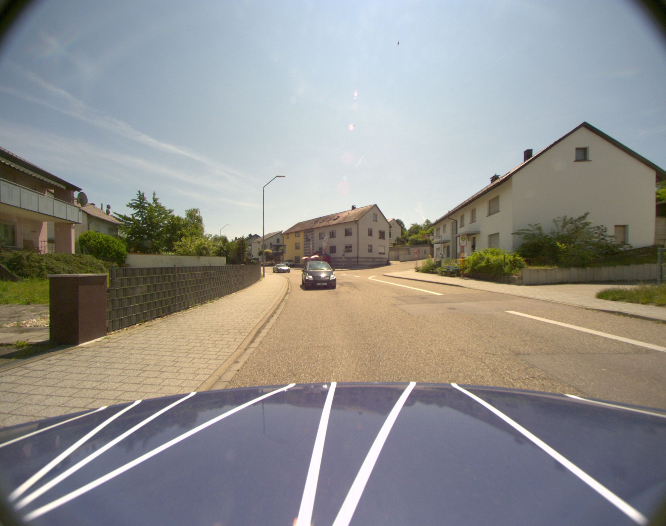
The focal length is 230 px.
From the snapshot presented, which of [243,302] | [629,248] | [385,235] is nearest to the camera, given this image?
[243,302]

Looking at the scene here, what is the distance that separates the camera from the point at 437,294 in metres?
10.6

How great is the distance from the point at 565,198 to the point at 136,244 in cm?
4854

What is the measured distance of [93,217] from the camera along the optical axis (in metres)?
29.3

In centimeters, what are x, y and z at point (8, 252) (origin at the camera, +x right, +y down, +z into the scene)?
(-1845, -73, 1323)

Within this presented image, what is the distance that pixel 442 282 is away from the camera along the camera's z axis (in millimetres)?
14302

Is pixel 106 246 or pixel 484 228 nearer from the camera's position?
pixel 484 228

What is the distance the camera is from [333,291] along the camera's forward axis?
1277 centimetres

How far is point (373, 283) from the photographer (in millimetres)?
16124

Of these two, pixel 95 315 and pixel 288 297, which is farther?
pixel 288 297

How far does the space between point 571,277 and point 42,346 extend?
18941 mm

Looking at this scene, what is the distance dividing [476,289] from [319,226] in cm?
3615

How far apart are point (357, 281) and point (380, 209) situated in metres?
26.4

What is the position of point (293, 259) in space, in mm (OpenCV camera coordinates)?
(-9086, -1288, 52351)

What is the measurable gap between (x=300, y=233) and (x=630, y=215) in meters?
44.3

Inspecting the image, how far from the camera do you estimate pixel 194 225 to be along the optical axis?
36.0 meters

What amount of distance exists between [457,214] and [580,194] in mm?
10521

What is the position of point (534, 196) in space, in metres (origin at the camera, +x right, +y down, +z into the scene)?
(12.96, -4.50, 15.16)

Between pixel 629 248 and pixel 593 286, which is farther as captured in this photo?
pixel 629 248

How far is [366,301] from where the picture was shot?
30.6 ft

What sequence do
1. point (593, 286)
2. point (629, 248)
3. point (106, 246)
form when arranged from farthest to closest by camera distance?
1. point (106, 246)
2. point (629, 248)
3. point (593, 286)

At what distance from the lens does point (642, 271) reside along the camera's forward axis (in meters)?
12.9

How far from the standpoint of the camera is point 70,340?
378cm
